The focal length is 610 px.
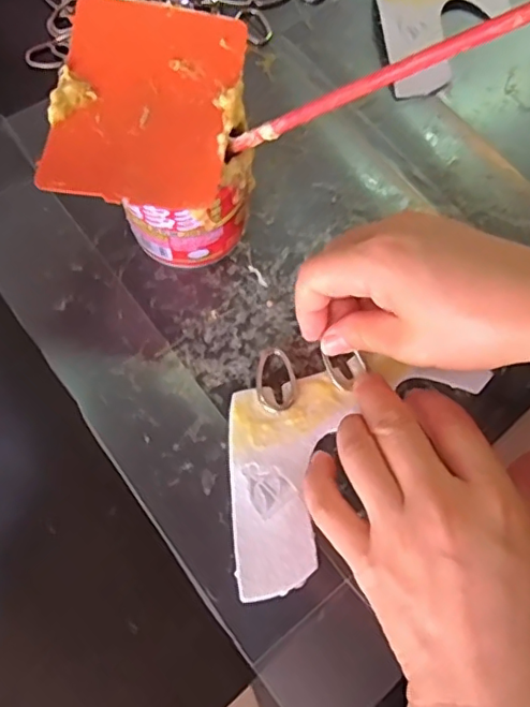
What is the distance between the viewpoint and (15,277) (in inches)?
12.27

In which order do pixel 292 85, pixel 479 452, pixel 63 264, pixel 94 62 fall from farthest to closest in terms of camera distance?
1. pixel 292 85
2. pixel 63 264
3. pixel 94 62
4. pixel 479 452

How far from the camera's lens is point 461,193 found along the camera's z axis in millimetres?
344

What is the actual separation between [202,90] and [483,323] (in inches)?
6.41

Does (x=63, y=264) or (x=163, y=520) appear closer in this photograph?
(x=163, y=520)

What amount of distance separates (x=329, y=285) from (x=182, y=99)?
0.110 meters

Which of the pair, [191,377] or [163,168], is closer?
[163,168]

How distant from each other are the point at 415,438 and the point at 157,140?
171 mm

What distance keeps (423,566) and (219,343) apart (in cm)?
14.6

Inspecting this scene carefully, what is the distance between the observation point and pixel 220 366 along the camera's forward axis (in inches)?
12.33

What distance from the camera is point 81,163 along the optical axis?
0.262m

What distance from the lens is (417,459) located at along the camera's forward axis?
9.58 inches

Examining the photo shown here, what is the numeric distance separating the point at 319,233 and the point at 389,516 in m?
0.163

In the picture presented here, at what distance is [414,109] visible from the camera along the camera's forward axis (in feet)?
1.176

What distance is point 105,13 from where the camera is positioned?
10.75 inches

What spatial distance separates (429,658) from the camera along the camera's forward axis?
0.731 ft

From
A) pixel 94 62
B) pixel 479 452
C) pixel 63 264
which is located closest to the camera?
pixel 479 452

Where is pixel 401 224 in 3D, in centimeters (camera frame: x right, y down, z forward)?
(5.8, -5.5, 25.9)

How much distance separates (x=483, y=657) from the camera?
21.3 cm

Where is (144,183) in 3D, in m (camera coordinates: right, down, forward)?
(-0.052, -0.073, 0.259)

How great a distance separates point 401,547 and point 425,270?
107 millimetres

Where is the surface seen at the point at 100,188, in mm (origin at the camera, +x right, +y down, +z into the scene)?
(-71, -71, 258)

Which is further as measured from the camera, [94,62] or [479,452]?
[94,62]
